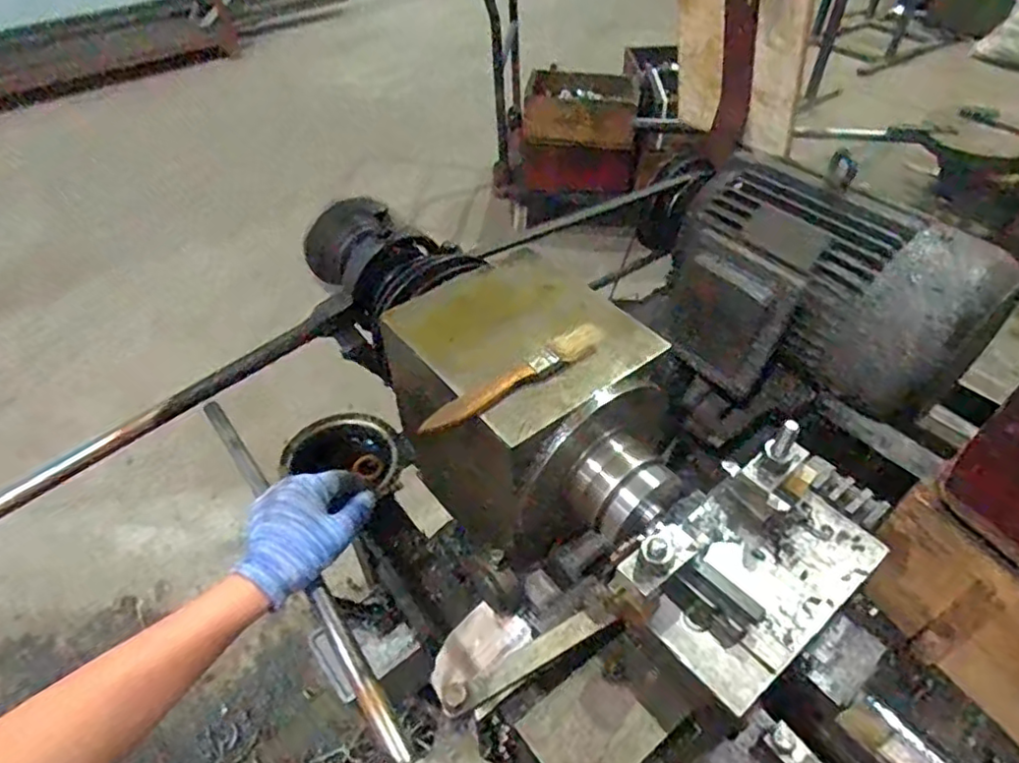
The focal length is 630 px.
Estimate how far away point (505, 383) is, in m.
0.434
